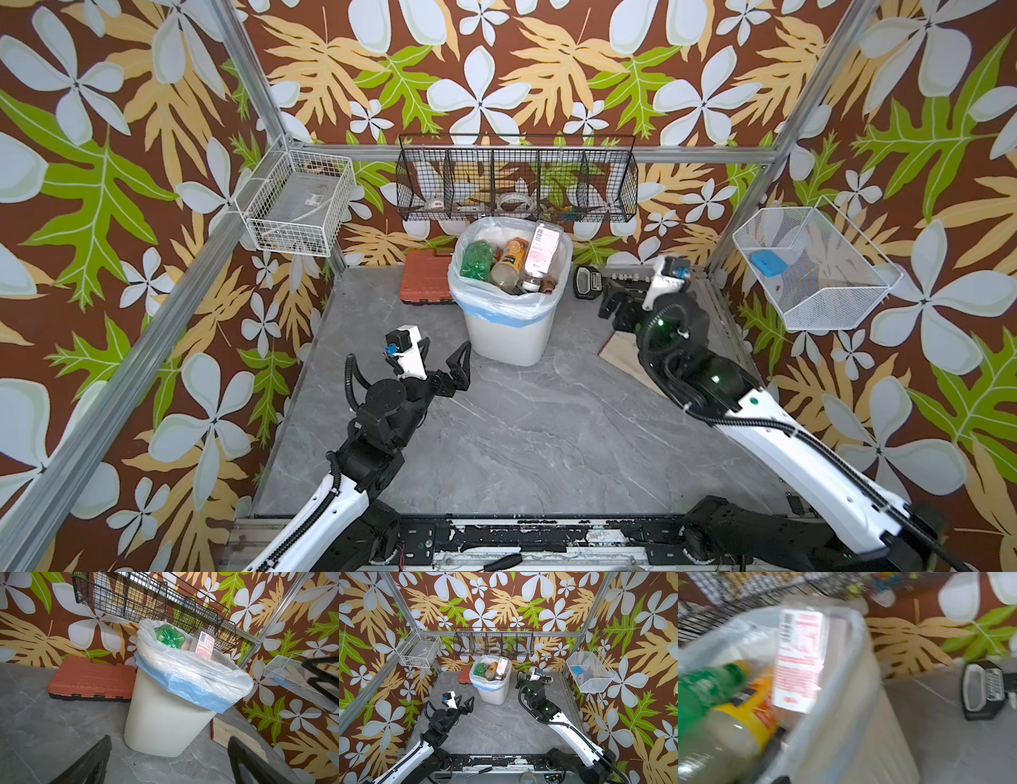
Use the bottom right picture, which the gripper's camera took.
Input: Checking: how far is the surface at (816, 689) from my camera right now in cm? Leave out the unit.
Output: 29.3
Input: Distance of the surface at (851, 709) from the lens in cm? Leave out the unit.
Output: 26.9
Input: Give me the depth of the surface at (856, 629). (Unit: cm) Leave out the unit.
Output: 28.6
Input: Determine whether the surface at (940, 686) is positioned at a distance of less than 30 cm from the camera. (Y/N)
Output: N
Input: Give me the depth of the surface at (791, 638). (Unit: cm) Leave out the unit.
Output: 30.6
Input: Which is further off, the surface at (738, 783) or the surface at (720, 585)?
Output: surface at (720, 585)
